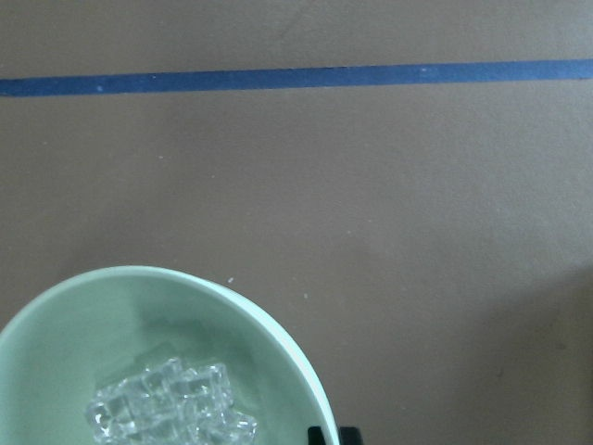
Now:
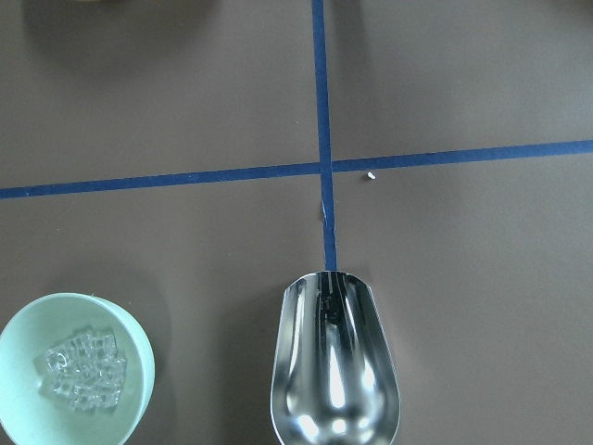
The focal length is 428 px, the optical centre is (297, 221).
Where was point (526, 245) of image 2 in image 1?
out of view
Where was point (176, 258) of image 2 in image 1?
[398, 212]
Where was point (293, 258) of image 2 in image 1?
out of view
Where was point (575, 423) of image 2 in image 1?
out of view
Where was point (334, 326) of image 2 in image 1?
out of view
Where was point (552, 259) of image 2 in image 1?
out of view
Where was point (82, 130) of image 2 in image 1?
out of view
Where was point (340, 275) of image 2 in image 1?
out of view
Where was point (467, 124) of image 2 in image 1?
out of view
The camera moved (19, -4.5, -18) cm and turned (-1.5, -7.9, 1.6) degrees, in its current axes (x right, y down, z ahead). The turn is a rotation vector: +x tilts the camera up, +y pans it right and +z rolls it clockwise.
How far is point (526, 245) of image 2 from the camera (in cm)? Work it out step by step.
Same point in image 1: out of view, so can't triangulate
Estimated depth ≈ 34.5 cm
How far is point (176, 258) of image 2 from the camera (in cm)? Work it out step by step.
Same point in image 1: (398, 212)
Lens distortion: small
With the camera's turn undone = (398, 212) rotated by (1.5, 7.9, -1.6) degrees = (462, 196)
Parallax in x = 462 - 176 = 286 px
Pixels from centre = 462 - 297 = 165 px
Depth = (focal length * move right - pixels from centre * move ahead) / parallax = (428 * 19 - 165 * (-18)) / 286 = (8132 - (-2970)) / 286 = 11102 / 286 = 38.8 cm
